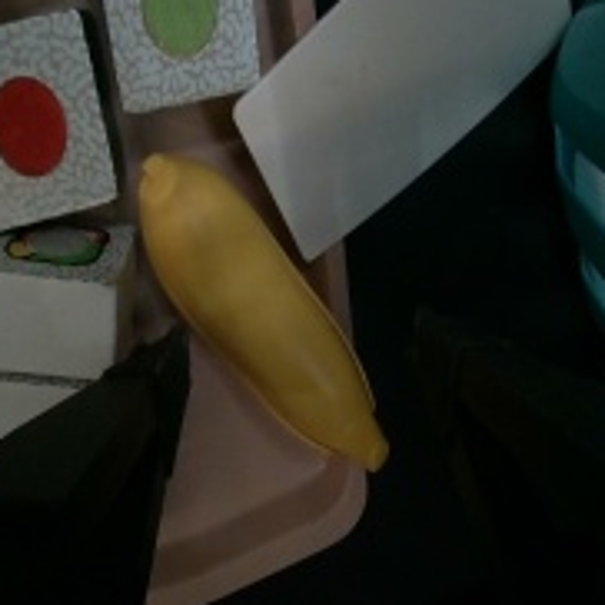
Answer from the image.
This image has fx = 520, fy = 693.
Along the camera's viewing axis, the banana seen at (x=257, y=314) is 142 mm out.
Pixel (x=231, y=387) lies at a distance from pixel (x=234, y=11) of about 99 mm.
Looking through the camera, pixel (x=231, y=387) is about 190 mm away.
